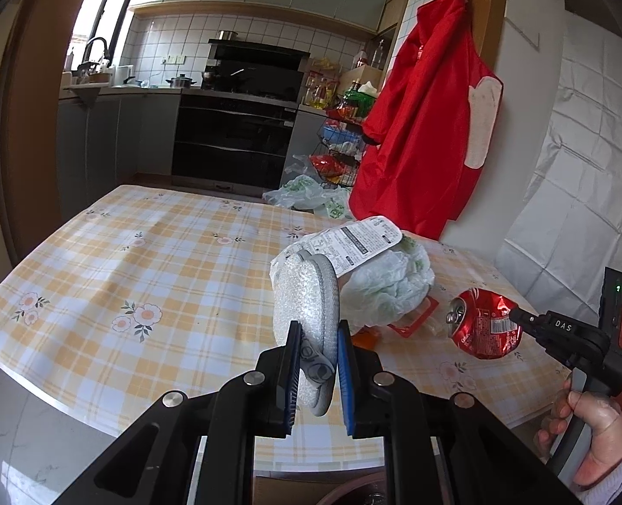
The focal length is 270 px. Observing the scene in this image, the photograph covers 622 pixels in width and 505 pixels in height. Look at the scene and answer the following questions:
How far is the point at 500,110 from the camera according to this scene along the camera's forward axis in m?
0.569

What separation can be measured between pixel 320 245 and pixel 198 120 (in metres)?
1.875

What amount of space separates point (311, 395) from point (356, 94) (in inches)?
58.04

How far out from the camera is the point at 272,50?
72.15 inches

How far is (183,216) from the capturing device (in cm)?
52.9

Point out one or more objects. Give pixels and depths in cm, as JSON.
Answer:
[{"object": "printed label", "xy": [356, 245], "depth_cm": 35.7}, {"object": "oven", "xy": [232, 143], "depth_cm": 186.3}, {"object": "checked tablecloth", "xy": [145, 274], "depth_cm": 34.8}, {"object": "red apron", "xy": [423, 135], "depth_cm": 60.9}]

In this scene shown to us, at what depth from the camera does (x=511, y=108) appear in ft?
1.847

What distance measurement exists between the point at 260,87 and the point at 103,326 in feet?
7.667

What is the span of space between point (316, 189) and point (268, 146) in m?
0.825

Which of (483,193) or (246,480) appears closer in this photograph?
(246,480)

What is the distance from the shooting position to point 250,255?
1.541 feet

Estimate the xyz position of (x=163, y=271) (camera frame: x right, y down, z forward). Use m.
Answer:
(-0.228, 0.028, 0.368)

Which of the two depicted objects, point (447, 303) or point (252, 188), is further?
point (252, 188)

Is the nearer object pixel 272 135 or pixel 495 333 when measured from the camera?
pixel 495 333

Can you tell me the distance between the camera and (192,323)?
302mm

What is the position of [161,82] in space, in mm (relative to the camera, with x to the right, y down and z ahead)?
(-1444, -1646, 1890)

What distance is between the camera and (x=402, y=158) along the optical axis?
644 mm

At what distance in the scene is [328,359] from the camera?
0.360 feet
